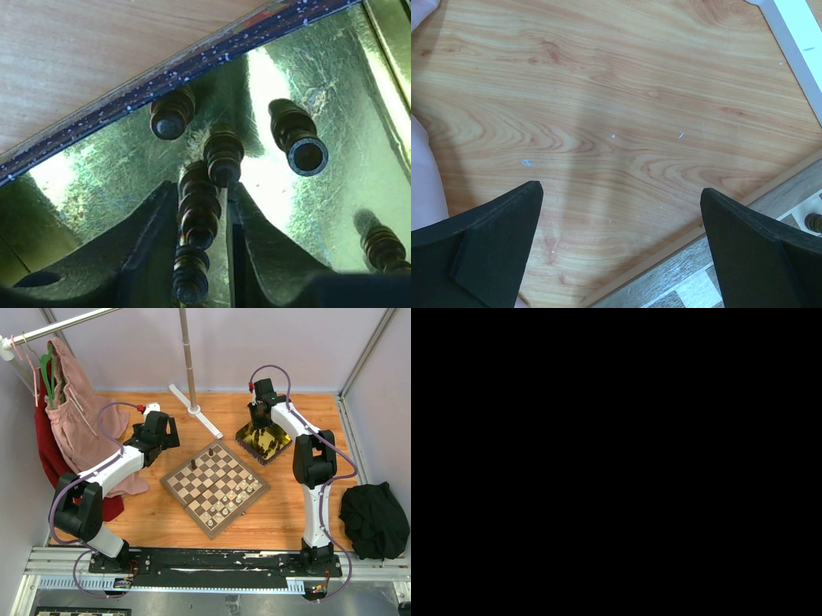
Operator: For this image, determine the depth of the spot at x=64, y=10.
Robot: About 171 mm from the camera.
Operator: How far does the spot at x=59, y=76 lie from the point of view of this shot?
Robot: Roughly 180 mm.
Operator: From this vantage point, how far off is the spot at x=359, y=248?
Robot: Roughly 205 mm from the viewpoint.
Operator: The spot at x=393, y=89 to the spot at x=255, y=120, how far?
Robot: That's roughly 54 mm.
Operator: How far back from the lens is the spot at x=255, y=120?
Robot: Around 182 mm.
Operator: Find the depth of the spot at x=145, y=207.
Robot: Roughly 120 mm from the viewpoint.
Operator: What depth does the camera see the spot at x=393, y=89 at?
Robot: Roughly 177 mm.
